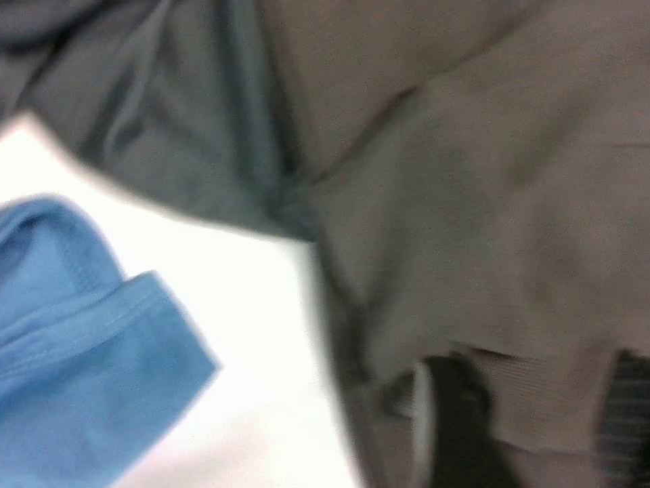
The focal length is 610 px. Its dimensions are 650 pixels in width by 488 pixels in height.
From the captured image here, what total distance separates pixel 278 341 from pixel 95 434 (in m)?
0.07

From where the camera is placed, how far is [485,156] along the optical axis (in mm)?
234

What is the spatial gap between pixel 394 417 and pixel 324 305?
2.09 inches

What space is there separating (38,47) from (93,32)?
18mm

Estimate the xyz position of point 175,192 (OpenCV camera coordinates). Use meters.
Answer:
(-0.055, -0.019, 0.225)

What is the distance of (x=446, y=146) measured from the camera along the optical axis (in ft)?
0.76

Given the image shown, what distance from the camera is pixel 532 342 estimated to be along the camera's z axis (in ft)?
0.78

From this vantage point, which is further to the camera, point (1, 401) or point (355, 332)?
point (355, 332)

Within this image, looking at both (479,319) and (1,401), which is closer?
(1,401)

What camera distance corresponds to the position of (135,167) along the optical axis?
221mm

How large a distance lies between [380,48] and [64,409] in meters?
0.17

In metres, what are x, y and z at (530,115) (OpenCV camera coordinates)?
(0.077, -0.048, 0.234)

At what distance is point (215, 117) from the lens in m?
0.22

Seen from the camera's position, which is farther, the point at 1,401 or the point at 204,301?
the point at 204,301

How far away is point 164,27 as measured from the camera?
21.4 cm

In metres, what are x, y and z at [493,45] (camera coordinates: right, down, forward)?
(0.062, -0.073, 0.229)

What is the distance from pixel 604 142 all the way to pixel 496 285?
0.07 meters

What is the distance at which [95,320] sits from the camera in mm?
214

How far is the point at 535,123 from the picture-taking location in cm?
23.5

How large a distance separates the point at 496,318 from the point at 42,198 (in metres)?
0.17

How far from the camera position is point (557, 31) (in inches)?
9.07
